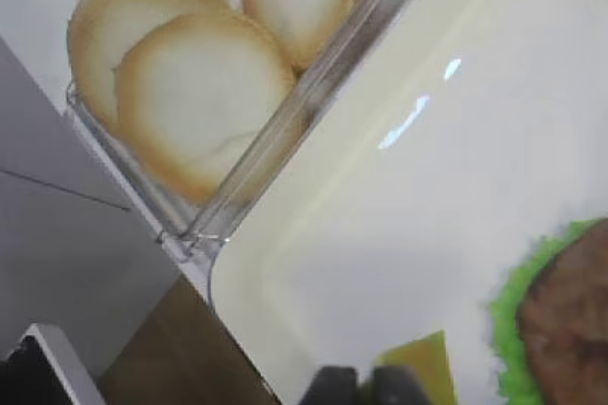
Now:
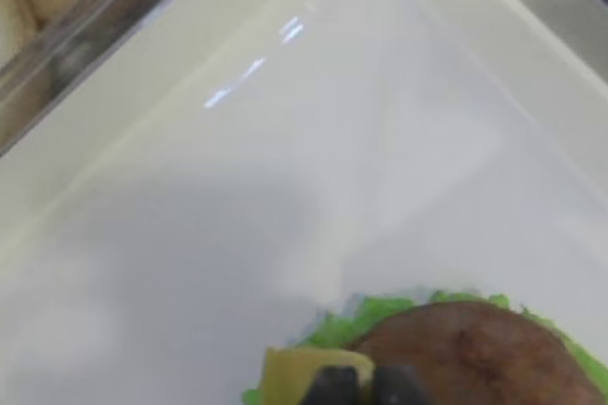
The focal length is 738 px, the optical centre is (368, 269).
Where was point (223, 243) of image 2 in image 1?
[447, 208]
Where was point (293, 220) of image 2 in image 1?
[499, 181]
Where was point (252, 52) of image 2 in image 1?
[448, 61]
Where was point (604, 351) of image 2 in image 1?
out of view
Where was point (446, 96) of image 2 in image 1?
out of view
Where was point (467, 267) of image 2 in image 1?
out of view
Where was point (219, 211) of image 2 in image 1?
[440, 185]
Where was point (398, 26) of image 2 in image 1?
[563, 17]
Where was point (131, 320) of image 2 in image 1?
[385, 277]
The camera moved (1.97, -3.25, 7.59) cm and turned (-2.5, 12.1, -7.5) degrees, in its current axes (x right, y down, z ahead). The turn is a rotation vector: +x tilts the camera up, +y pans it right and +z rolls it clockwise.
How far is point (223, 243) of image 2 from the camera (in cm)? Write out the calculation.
In image 1: (447, 208)
Lens distortion: small
With the camera's turn undone = (447, 208) rotated by (2.5, -12.1, 7.5) degrees = (300, 176)
Parallax in x = 300 - 223 = 77 px
Pixels from centre = 300 - 368 = -68 px
Depth = (focal length * move right - pixels from centre * move ahead) / parallax = (738 * 1.97 - (-68) * 7.59) / 77 = (1453.86 - (-516.12)) / 77 = 1969.98 / 77 = 25.6 cm
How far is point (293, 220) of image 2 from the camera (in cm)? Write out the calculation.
In image 1: (499, 181)
Lens distortion: small
With the camera's turn undone = (499, 181) rotated by (2.5, -12.1, 7.5) degrees = (355, 157)
Parallax in y = 157 - 220 = -63 px
Pixels from centre = 157 - 269 = -112 px
Depth = (focal length * move down - pixels from centre * move ahead) / parallax = (738 * (-3.25) - (-112) * 7.59) / (-63) = (-2398.5 - (-850.08)) / (-63) = -1548.42 / (-63) = 24.6 cm
